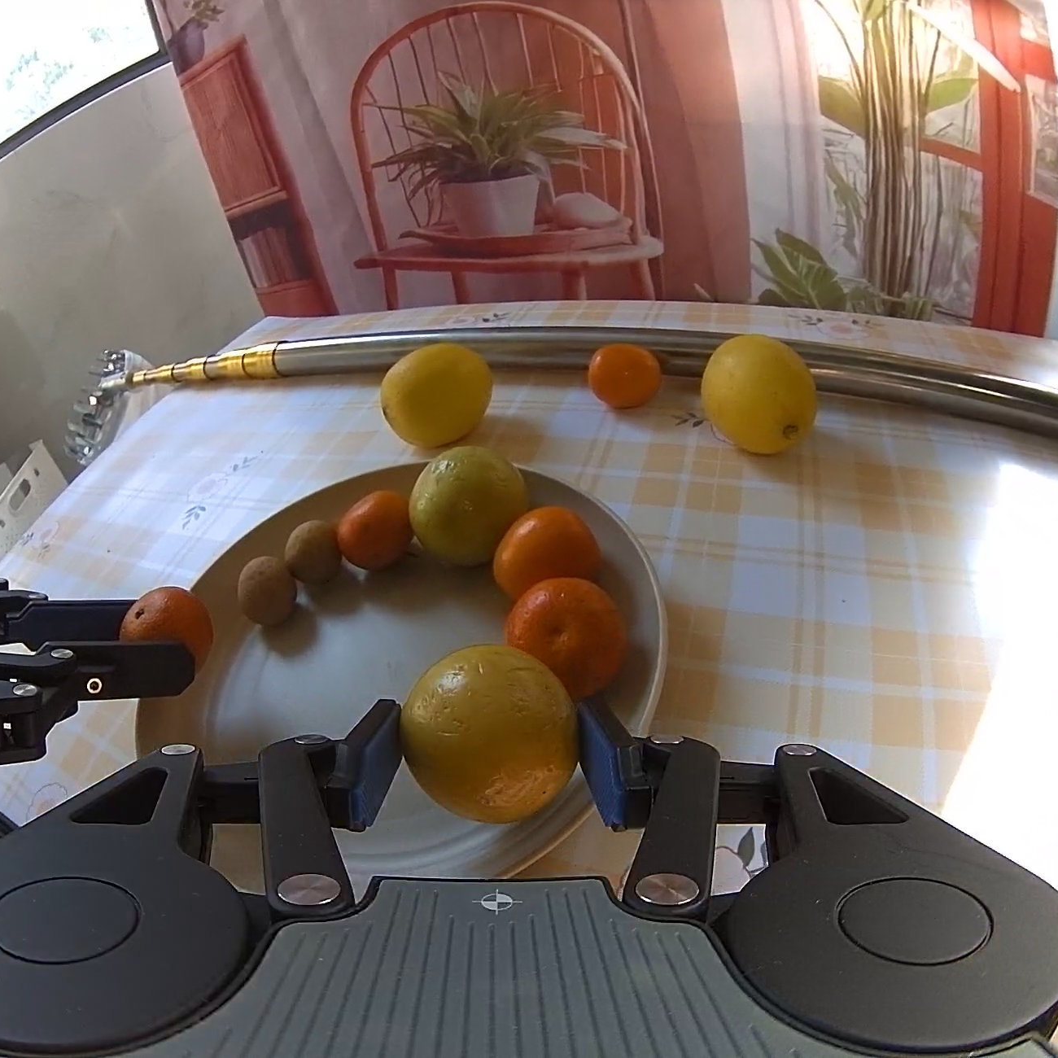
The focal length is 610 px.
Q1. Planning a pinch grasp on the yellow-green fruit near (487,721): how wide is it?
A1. 0.037 metres

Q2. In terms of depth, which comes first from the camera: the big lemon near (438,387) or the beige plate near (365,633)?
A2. The beige plate

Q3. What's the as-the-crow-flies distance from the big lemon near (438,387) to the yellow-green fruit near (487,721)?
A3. 0.223 metres

